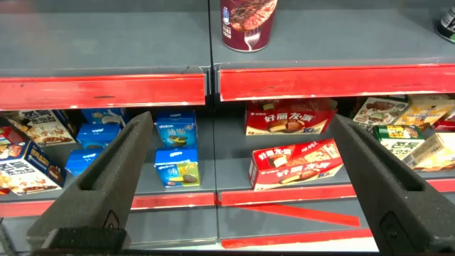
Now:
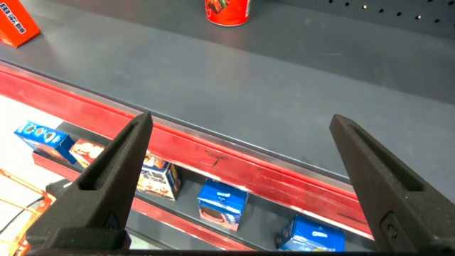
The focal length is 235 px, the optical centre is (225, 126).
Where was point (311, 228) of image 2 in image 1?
[170, 152]
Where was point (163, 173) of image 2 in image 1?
[22, 159]
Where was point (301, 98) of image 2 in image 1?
[77, 33]
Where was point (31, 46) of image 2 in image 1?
out of view
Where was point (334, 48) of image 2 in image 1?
out of view
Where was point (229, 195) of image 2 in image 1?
[95, 155]
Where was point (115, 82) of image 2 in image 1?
out of view
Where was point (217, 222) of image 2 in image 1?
hidden
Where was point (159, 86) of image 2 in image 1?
out of view
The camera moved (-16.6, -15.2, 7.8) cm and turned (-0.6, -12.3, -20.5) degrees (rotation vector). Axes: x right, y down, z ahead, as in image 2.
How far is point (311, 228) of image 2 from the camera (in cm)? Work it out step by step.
Same point in image 1: (170, 152)
Lens distortion: small
With the camera's turn undone = (170, 152) rotated by (0.6, 12.3, 20.5) degrees = (215, 137)
Disparity in x = 215 - 311 = -96 px
Pixels from centre = 215 - 225 = -10 px
Depth = (focal length * move right - pixels from centre * move ahead) / disparity = (235 * (-16.6) - (-10) * 7.8) / (-96) = (-3901 - (-78)) / (-96) = -3823 / (-96) = 39.8 cm
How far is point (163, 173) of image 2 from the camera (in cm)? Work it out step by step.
Same point in image 1: (22, 159)
Lens distortion: small
With the camera's turn undone = (22, 159) rotated by (0.6, 12.3, 20.5) degrees = (98, 97)
Disparity in y = 97 - 173 = -76 px
Pixels from centre = 97 - 126 = -29 px
Depth = (focal length * move down - pixels from centre * move ahead) / disparity = (235 * (-15.2) - (-29) * 7.8) / (-76) = (-3572 - (-226.2)) / (-76) = -3345.8 / (-76) = 44.0 cm
